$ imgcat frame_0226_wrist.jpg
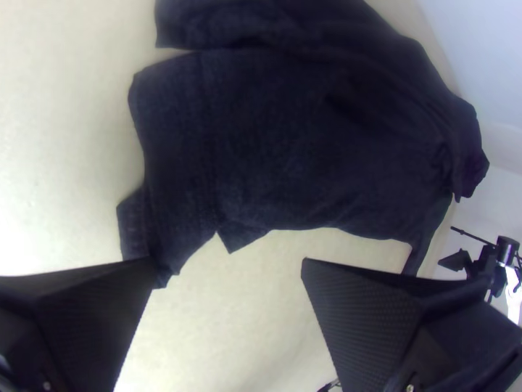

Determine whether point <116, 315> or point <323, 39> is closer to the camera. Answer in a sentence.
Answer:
Between point <116, 315> and point <323, 39>, the one that comes first in depth is point <116, 315>.
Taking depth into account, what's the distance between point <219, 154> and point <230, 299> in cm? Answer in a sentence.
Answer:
The vector from point <219, 154> to point <230, 299> has a length of 10.7 cm.
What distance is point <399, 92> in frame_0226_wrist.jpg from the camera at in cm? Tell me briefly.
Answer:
The camera depth at point <399, 92> in frame_0226_wrist.jpg is 20.6 cm.
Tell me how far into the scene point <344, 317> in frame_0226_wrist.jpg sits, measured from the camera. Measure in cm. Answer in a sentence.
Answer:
The z-distance from the camera to point <344, 317> in frame_0226_wrist.jpg is 7.7 cm.
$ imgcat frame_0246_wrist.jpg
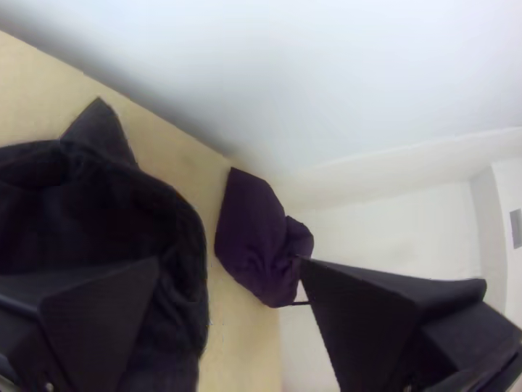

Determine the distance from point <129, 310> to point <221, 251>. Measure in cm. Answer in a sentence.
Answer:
Measured point to point, point <129, 310> and point <221, 251> are 26.5 cm apart.
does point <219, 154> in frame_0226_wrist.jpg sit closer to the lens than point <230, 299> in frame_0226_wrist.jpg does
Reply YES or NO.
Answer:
YES.
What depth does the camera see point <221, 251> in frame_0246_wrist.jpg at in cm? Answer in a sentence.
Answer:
The camera is separated from point <221, 251> in frame_0246_wrist.jpg by 33.7 cm.
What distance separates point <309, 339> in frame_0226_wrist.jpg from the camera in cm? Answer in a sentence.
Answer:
Point <309, 339> in frame_0226_wrist.jpg lies at roughly 25.8 cm from the camera.
